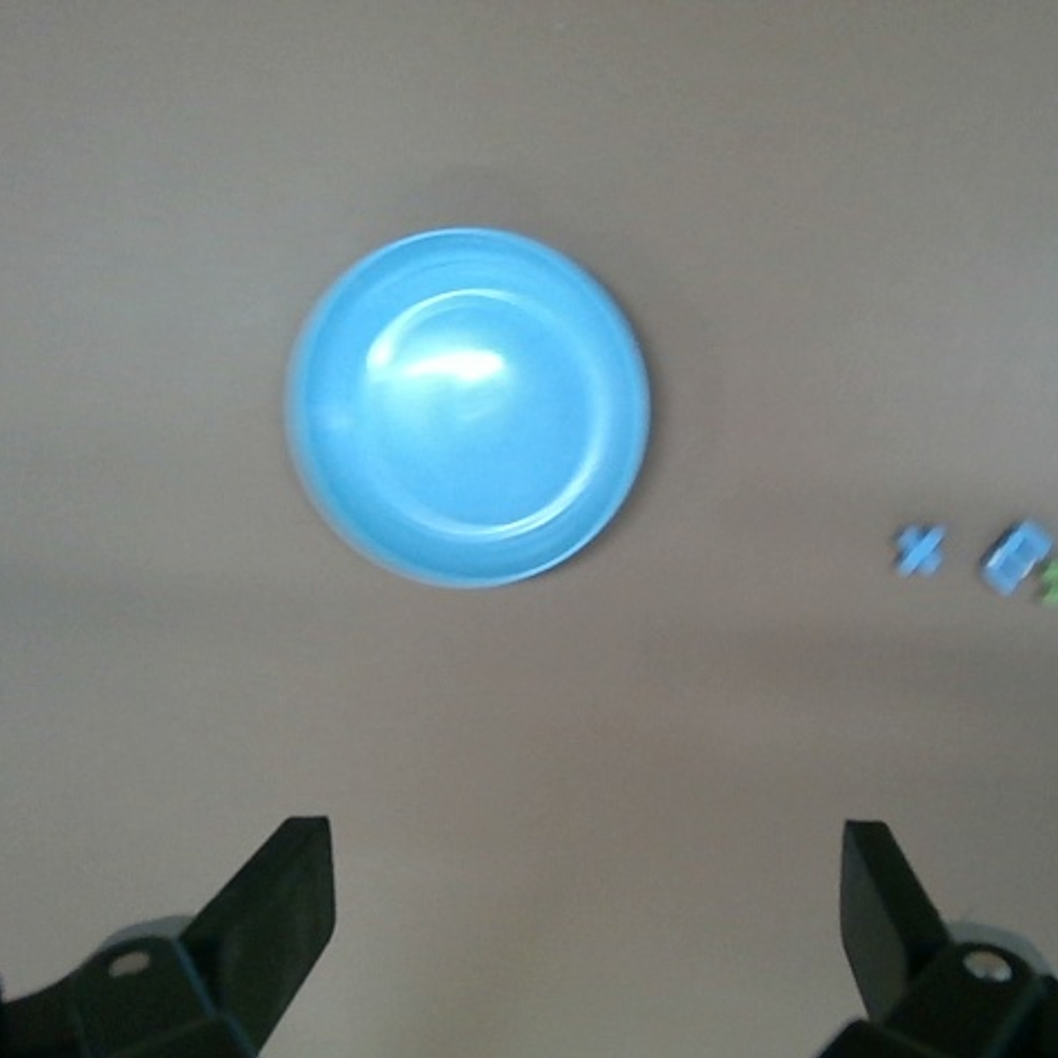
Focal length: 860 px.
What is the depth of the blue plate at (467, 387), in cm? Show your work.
Physical size ≈ 20.3 cm
Edges: (287, 407), (647, 407)
Size in pixels = 647 - 287 = 360 px
Distance = focal length * physical size / size in pixels = 860 * 20.3 / 360 = 48.5 cm
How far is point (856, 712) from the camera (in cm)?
53.9
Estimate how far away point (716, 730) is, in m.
0.541
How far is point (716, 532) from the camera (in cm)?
52.1
